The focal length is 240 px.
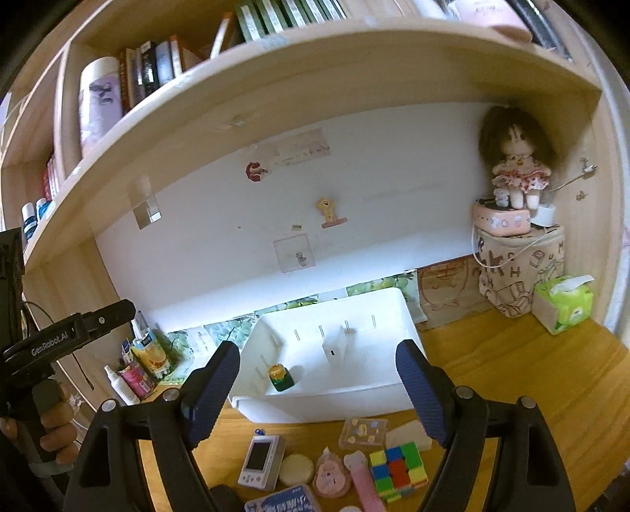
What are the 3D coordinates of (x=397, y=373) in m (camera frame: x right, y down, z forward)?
(0.134, 0.163, 0.380)

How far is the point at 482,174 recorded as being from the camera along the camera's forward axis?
0.399m

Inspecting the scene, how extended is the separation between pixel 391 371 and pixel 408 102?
49.2 cm

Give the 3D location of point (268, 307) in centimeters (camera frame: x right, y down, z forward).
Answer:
(-11.3, 6.5, 53.2)

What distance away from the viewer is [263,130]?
0.331 meters

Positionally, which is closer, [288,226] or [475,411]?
[475,411]

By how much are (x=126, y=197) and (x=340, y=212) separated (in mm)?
420

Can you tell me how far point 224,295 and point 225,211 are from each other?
0.620ft

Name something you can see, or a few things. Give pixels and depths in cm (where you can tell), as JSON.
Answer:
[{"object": "patterned bag", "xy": [520, 268], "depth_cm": 33.0}, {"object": "colourful cube", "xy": [398, 471], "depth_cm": 18.5}, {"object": "clear box", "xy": [364, 431]}, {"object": "book shelf", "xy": [276, 79]}, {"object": "green tissue box", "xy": [563, 303]}, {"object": "cream disc", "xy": [296, 469], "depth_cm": 25.1}]

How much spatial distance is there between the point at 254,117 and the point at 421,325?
476 millimetres

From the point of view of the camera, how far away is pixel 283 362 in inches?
19.63

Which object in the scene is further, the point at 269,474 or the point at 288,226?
the point at 288,226

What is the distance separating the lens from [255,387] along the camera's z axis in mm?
421

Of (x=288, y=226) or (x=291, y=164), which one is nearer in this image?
(x=291, y=164)

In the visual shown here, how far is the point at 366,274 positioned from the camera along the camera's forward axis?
1.627ft

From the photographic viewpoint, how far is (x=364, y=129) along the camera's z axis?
15.10 inches

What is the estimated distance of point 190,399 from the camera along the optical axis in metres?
0.066

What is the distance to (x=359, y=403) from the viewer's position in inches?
11.70
